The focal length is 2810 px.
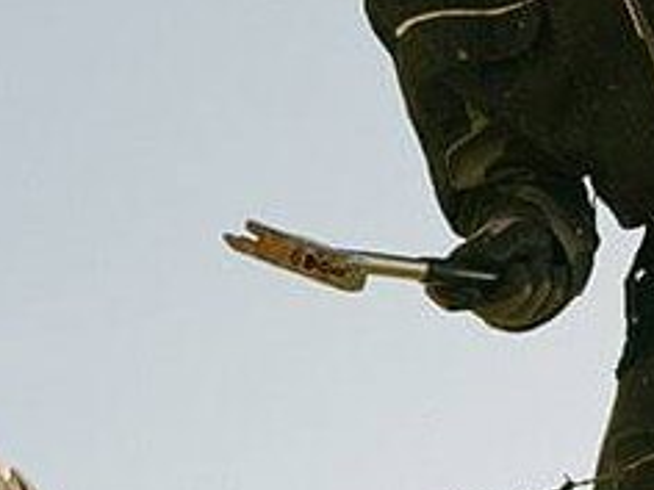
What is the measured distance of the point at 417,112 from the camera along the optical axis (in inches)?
163

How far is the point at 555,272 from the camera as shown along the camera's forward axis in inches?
152

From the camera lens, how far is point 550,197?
3.95 metres

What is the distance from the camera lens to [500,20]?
3.97 meters

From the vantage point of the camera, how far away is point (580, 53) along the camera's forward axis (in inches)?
152

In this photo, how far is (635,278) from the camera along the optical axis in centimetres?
390

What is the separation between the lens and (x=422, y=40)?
4076 mm

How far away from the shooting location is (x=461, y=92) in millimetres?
4050
